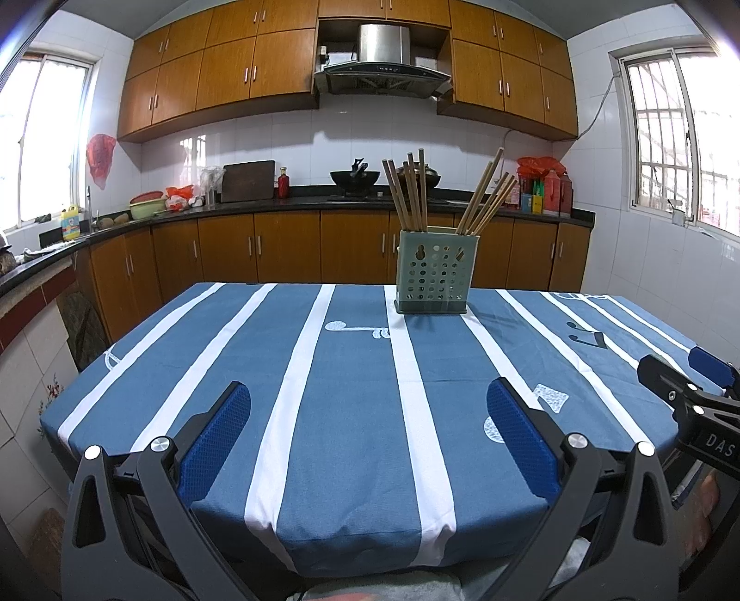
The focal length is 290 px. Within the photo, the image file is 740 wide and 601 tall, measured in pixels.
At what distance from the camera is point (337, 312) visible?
49.9 centimetres

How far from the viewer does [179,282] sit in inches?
62.33

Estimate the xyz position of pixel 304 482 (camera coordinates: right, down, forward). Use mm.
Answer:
(-52, 145, 190)

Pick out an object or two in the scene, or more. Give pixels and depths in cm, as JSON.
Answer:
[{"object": "chopsticks", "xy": [410, 194], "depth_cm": 40.0}, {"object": "holder", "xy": [435, 273], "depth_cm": 47.6}]

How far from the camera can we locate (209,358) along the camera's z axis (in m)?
0.339

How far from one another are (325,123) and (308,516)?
2.233 meters

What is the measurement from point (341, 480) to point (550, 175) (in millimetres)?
2323

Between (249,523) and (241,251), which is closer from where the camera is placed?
(249,523)

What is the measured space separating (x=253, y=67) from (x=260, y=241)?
3.999ft

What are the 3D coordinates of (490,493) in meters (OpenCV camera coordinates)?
(0.098, 0.156, 0.176)

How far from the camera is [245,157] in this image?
1.853m

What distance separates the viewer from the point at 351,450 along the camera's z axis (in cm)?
22.6

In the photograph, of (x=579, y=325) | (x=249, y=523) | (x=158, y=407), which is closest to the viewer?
(x=249, y=523)

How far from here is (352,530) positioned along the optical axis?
0.501 feet

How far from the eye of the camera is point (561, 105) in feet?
4.792

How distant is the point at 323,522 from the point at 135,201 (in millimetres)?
2444

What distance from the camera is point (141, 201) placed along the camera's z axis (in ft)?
5.157
